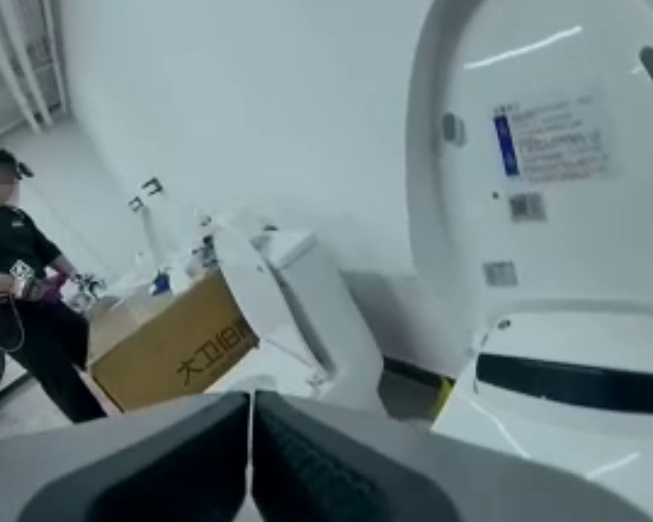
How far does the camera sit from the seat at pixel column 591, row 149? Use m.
0.393 m
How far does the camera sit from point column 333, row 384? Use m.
0.887 m
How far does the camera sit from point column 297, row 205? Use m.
1.161 m
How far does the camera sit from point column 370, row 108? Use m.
0.711 m
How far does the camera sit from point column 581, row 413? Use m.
0.433 m
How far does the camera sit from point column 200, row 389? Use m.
1.209 m
